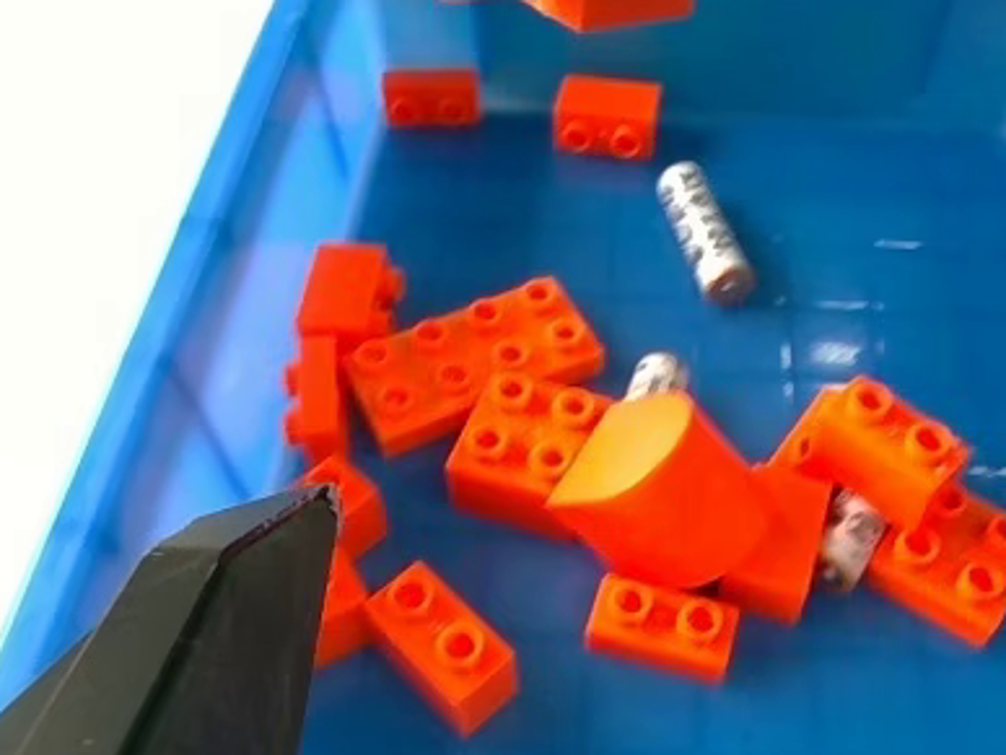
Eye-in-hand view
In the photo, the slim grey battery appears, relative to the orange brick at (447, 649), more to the right.
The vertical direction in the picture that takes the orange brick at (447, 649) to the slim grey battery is up.
